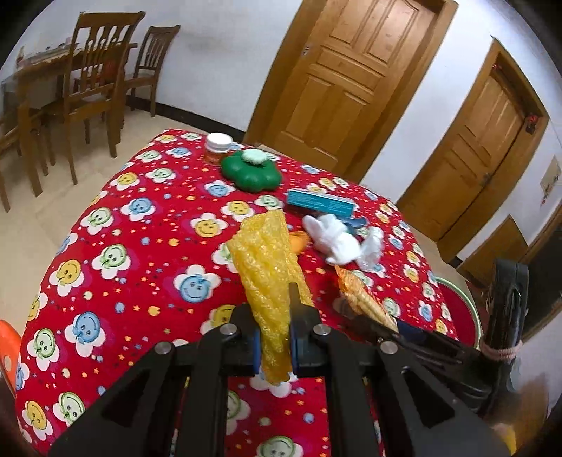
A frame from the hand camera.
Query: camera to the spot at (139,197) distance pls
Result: approx. 8.5 inches
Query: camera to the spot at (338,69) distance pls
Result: approx. 49.3 inches
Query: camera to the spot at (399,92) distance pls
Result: approx. 44.3 inches
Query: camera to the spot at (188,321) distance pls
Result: approx. 6.0 inches
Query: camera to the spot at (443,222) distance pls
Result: approx. 69.6 inches
